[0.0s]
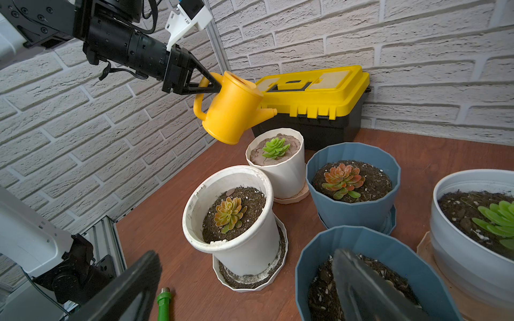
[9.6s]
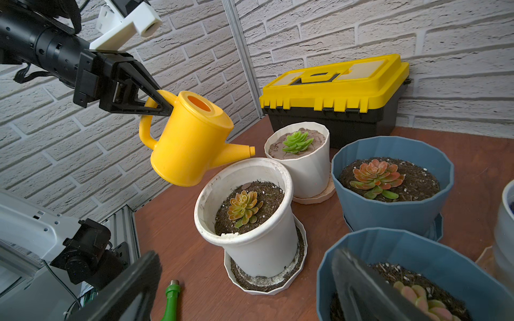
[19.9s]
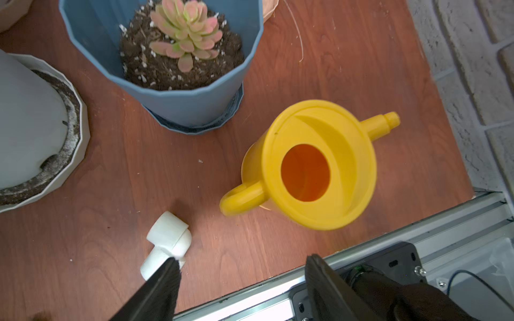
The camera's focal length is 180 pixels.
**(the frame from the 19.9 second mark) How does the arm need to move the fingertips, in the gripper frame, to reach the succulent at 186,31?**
2.3 inches left / 4.4 inches up / 5.2 inches forward

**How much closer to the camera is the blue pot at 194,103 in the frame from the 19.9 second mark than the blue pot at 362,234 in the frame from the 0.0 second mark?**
3.4 inches

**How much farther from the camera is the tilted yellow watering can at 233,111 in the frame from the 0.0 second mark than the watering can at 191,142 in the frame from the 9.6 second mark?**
4.2 inches

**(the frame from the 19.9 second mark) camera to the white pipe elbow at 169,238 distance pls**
About 7.8 inches

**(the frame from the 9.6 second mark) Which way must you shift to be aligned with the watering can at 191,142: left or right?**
Left

